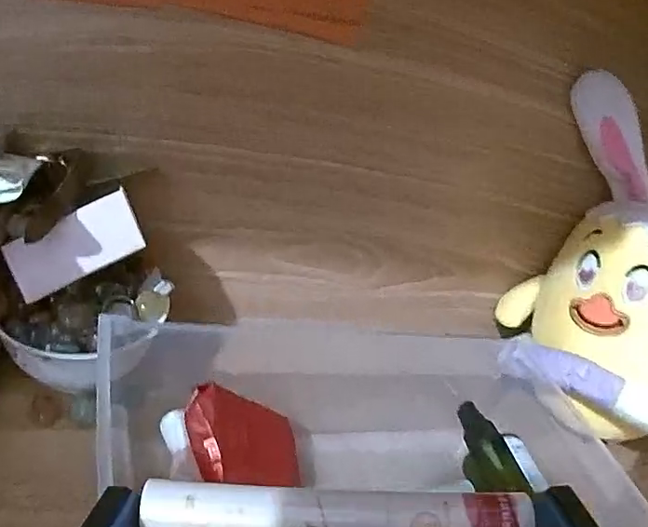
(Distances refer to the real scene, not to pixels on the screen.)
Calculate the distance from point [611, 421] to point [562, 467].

Around 81 millimetres.

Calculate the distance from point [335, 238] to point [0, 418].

Around 254 millimetres.

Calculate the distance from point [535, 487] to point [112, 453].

Around 221 millimetres.

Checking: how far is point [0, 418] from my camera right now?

281 millimetres from the camera.

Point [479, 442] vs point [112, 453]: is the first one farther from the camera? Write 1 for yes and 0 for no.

1

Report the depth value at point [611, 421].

Depth: 354 millimetres.

